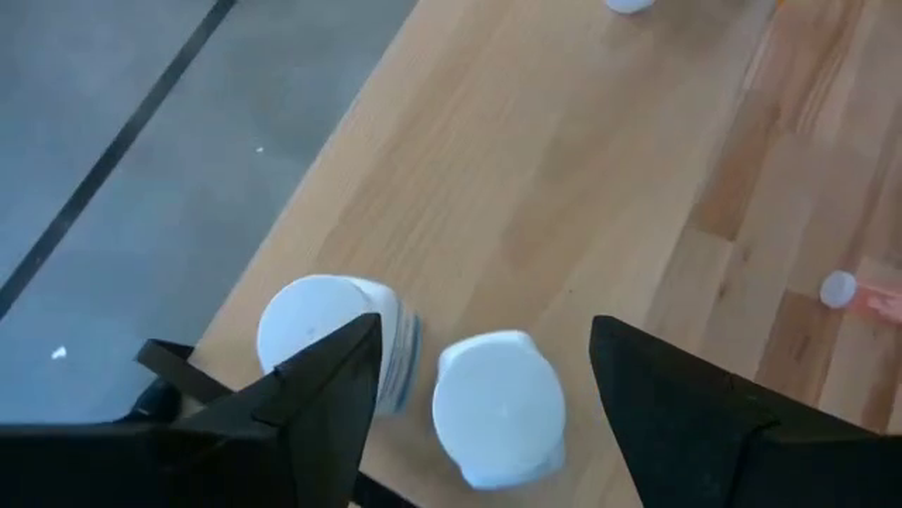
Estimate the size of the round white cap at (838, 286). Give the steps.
Real size ≈ 2.9 cm
Endpoints: (838, 271), (838, 308)
Size in the image = 308 - 271 = 37 px
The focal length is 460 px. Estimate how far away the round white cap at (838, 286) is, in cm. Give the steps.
Distance from the camera = focal length · real size / size in the image = 460 · 2.9 / 37 = 36.1 cm
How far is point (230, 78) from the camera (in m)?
1.502
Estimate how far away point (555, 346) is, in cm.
21.8
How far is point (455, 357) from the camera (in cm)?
14.0
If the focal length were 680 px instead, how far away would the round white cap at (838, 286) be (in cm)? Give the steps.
Distance from the camera = focal length · real size / size in the image = 680 · 2.9 / 37 = 53.3 cm
